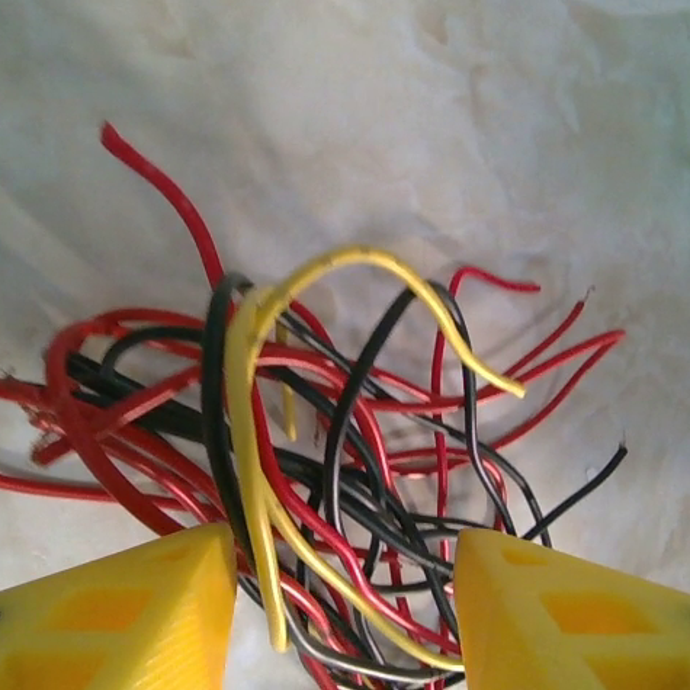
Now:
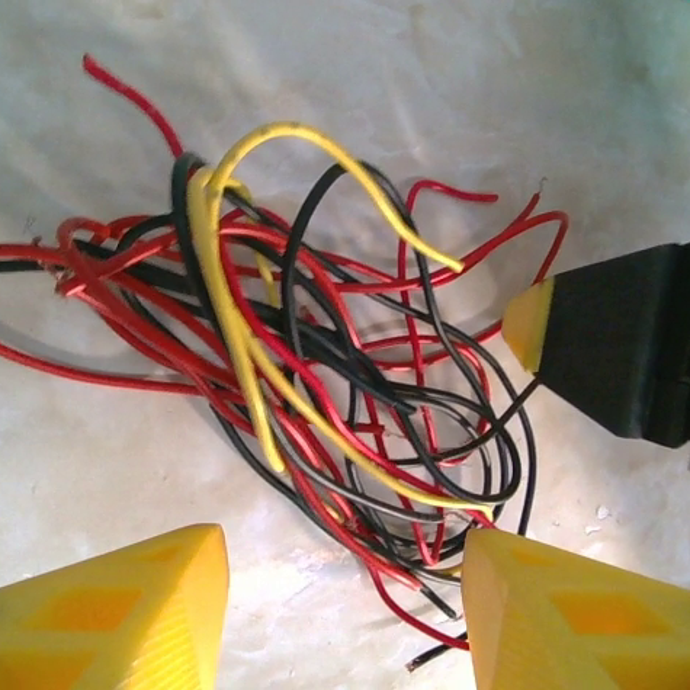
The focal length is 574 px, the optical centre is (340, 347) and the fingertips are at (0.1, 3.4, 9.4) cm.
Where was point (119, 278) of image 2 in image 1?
[121, 432]
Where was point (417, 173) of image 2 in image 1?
[461, 257]
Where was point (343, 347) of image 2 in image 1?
[374, 495]
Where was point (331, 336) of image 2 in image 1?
[362, 481]
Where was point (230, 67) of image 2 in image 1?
[263, 123]
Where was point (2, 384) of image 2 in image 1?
out of view
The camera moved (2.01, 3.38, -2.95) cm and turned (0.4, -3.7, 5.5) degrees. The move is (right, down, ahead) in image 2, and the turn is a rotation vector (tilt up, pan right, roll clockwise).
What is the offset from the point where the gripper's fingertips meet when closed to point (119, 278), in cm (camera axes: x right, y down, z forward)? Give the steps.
In image 1: (121, 432)
Lens distortion: small
With the camera's turn undone = (121, 432) rotated by (-0.4, 3.7, -5.5) degrees = (171, 453)
Shift in y = 453 − 278 = 175 px
Pixels from centre = 453 − 347 = 106 px
Depth = (focal length × move down − pixels from centre × move ahead) / shift = (574 × 3.38 − 106 × (-2.95)) / 175 = (1940.12 − (-312.7)) / 175 = 2252.82 / 175 = 12.9 cm
Right of the camera = (x − centre x) × depth / focal length = (119 − 340) × 12.9 / 574 = -5.0 cm
Down from the camera = (y − centre y) × depth / focal length = (278 − 347) × 12.9 / 574 = -1.6 cm
Offset = (right, down, depth) − fingertips = (-5.0, -1.6, 12.9) − (0.1, 3.4, 9.4) = (-5.1, -5.0, 3.5) cm
Between the fingers? no
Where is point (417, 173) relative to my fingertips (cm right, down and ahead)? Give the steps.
In image 1: (461, 257)
Lens distortion: small
With the camera's turn undone = (461, 257) rotated by (-0.4, 3.7, -5.5) degrees = (491, 247)
Shift in x = 491 − 417 = 74 px
Pixels from centre = 491 − 340 = 151 px
Depth = (focal length × move right − pixels from centre × move ahead) / shift = (574 × 2.01 − 151 × (-2.95)) / 74 = (1153.74 − (-445.45)) / 74 = 1599.19 / 74 = 21.6 cm
Right of the camera = (x − centre x) × depth / focal length = (417 − 340) × 21.6 / 574 = 2.9 cm
Down from the camera = (y − centre y) × depth / focal length = (173 − 347) × 21.6 / 574 = -6.5 cm
Offset = (right, down, depth) − fingertips = (2.9, -6.5, 21.6) − (0.1, 3.4, 9.4) = (2.8, -9.9, 12.2) cm
Between the fingers? no
